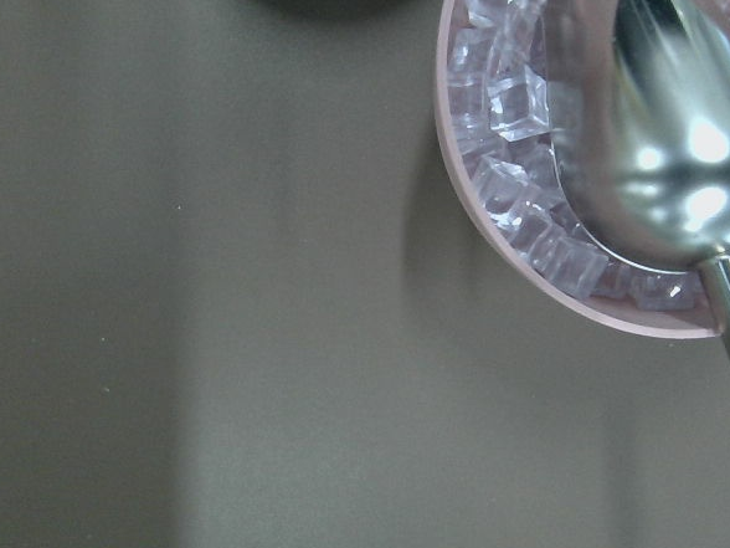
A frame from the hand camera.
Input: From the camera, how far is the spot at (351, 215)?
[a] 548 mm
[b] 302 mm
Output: b
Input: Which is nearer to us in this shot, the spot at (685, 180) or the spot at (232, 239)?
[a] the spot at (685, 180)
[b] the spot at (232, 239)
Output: a
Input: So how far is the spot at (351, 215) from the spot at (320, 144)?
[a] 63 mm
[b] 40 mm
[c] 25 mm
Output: b
